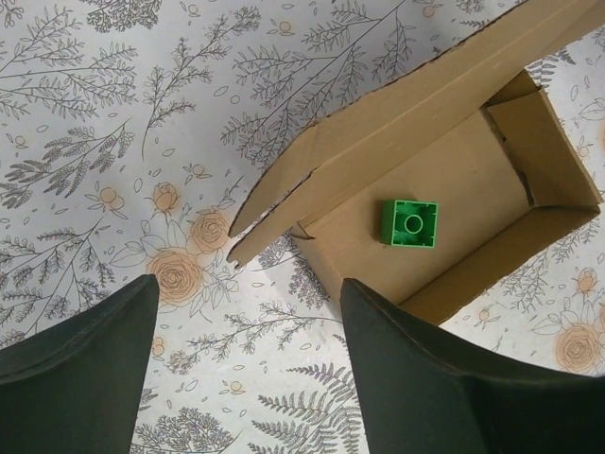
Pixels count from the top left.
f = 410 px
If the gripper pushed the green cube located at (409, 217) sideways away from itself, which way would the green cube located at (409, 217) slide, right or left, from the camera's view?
right
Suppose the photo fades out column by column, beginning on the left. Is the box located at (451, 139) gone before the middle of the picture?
no
